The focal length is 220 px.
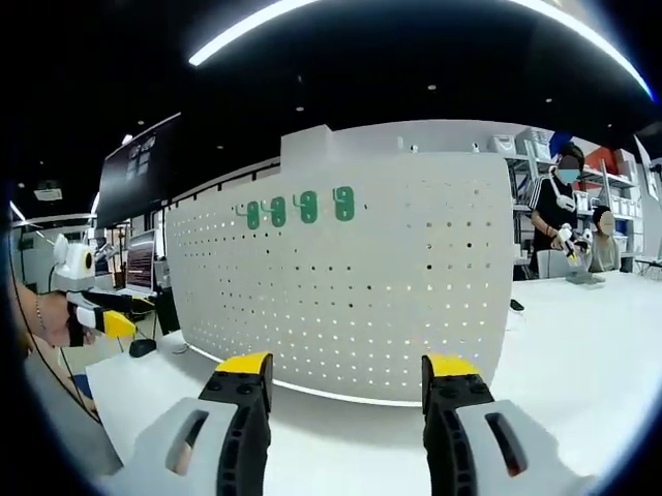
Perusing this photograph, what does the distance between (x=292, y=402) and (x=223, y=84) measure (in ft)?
9.814

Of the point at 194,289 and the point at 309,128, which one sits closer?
the point at 194,289

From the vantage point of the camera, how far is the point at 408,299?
0.268 m

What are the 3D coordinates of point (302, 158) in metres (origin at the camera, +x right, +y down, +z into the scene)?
(-0.565, -1.320, 2.791)

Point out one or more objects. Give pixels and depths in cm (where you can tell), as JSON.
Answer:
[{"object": "plate", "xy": [352, 289], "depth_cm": 29.0}, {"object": "dark monitor", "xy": [140, 171]}]

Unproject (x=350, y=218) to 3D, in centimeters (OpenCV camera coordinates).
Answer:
(0.9, -4.6, 28.0)

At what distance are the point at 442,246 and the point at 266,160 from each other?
3.842m

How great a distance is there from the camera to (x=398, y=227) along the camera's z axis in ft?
0.862

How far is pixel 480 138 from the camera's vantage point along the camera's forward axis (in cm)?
211.9

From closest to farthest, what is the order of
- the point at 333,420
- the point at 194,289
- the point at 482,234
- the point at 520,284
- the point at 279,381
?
the point at 482,234
the point at 333,420
the point at 279,381
the point at 194,289
the point at 520,284

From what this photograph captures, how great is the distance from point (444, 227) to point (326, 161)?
109.09 inches

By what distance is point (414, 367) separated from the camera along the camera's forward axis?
0.274 m

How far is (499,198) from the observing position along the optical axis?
0.218 metres

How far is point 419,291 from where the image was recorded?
0.861ft

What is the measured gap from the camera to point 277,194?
0.310 metres

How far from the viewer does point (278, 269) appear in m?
0.323

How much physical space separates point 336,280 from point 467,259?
17.3 centimetres

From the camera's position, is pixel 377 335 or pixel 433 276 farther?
pixel 377 335
